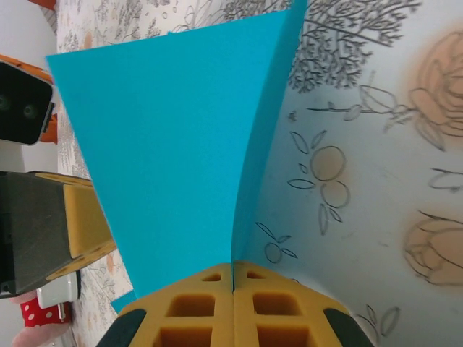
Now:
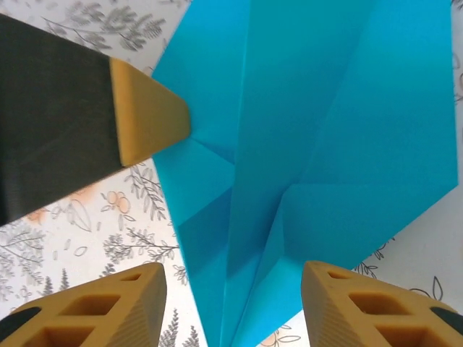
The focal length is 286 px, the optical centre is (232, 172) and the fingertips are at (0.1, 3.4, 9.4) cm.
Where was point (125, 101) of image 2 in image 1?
[72, 213]
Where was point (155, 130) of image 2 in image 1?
[94, 230]
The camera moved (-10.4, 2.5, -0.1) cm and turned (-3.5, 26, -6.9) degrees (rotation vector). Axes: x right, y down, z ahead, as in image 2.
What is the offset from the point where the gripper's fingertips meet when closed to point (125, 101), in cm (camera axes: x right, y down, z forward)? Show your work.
Match in image 1: (72, 213)
Lens distortion: small
Without the rotation = (72, 213) rotated by (3.5, -26, 6.9) degrees = (-183, 172)
Shift in x = -183 - 125 = -308 px
Pixels from centre = -183 - 232 = -415 px
Depth = (focal length · move right - pixels from centre · move ahead) / shift = (286 · (-10.4) - (-415) · (-0.1)) / (-308) = (-2974.4 - 41.5) / (-308) = -3015.9 / (-308) = 9.8 cm
Right of the camera = (x - centre x) · depth / focal length = (125 - 232) · 9.8 / 286 = -3.7 cm
Down from the camera = (y - centre y) · depth / focal length = (101 - 172) · 9.8 / 286 = -2.4 cm
From the fingertips = (right, down, depth) - fingertips = (-3.7, -2.4, 9.8) - (0.1, 3.4, 9.4) = (-3.8, -5.8, 0.4) cm
If I closed now, would that point be between the fingertips? no
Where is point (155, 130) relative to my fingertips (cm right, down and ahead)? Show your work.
Match in image 1: (94, 230)
Lens distortion: small
Without the rotation = (94, 230) rotated by (3.5, -26, 6.9) degrees = (-136, 199)
Shift in x = -136 - 155 = -291 px
Pixels from centre = -136 - 232 = -368 px
Depth = (focal length · move right - pixels from centre · move ahead) / shift = (286 · (-10.4) - (-368) · (-0.1)) / (-291) = (-2974.4 - 36.8) / (-291) = -3011.2 / (-291) = 10.3 cm
Right of the camera = (x - centre x) · depth / focal length = (155 - 232) · 10.3 / 286 = -2.8 cm
Down from the camera = (y - centre y) · depth / focal length = (130 - 172) · 10.3 / 286 = -1.5 cm
From the fingertips = (right, down, depth) - fingertips = (-2.8, -1.5, 10.3) - (0.1, 3.4, 9.4) = (-2.9, -4.9, 0.9) cm
If I closed now, would that point be between the fingertips? no
